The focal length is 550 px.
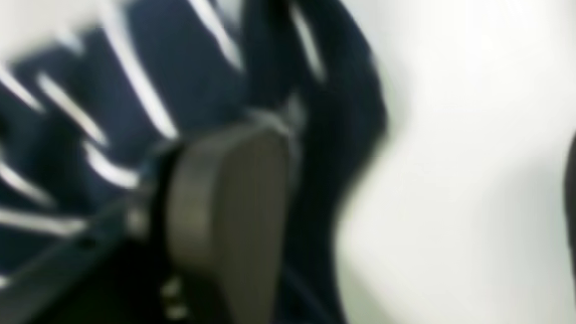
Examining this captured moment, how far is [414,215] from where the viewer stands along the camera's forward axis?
18.2cm

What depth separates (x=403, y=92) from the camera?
19.1 centimetres

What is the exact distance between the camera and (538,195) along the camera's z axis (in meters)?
0.171

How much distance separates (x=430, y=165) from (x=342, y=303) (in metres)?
0.055

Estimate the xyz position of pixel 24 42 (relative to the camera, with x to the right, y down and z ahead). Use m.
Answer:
(-0.093, -0.043, 0.234)

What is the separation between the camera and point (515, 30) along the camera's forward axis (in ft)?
0.602

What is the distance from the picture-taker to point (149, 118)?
20.6 cm

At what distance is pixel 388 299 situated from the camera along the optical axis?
0.179m

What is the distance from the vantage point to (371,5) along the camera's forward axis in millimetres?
200

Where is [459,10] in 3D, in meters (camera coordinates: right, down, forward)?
(0.061, -0.054, 0.191)

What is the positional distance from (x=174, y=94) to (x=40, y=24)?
0.065 metres

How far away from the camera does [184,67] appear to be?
0.204 meters

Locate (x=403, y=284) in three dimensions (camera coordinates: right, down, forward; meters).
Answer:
(0.038, 0.041, 0.179)

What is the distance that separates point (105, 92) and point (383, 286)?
11.8 cm

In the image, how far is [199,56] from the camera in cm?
20.2

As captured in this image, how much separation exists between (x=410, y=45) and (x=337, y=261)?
0.079 meters

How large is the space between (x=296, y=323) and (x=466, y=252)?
60mm

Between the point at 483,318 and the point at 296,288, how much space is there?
0.062 m
